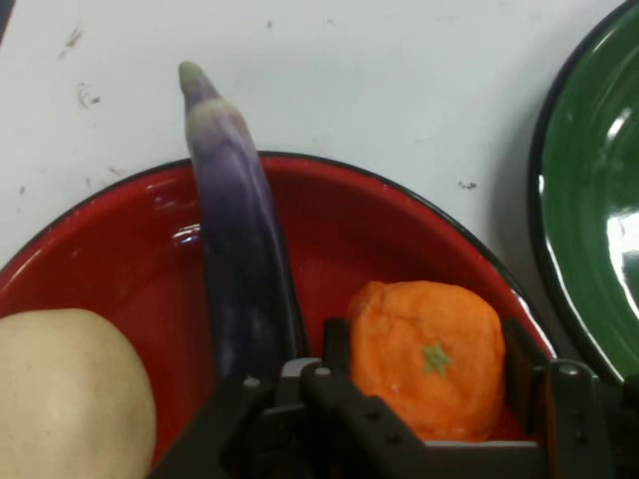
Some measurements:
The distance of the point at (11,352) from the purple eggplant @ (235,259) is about 3.1in.
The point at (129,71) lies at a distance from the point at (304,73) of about 3.6in.
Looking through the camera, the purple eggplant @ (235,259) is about 8.3in away.
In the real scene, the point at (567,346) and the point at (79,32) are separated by 11.1in, point to point.
